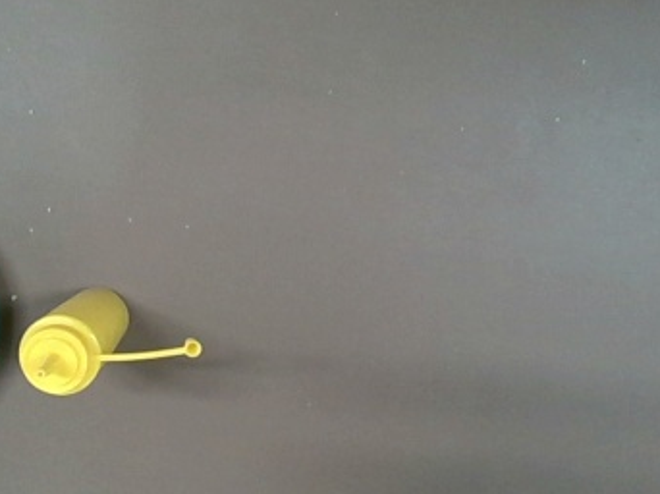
Query: Depth of point x=415, y=491 from the viewer? No need to be exact. Reply in plain English.
Result: Point x=415, y=491 sits about 60 centimetres away.
Query: If you measured straight from point x=33, y=350 to point x=105, y=137 with a ruler, what would you get? No need to be exact. Reply in plain English.
Result: roughly 19 centimetres
Query: Which object lies further away from the lens, point x=33, y=350 or point x=373, y=192? Reply in plain English.
Result: Point x=373, y=192 lies farther out.
Query: How far is point x=415, y=491 to point x=373, y=192? No need to be exact. Reply in plain English.
Result: Somewhere around 24 centimetres.
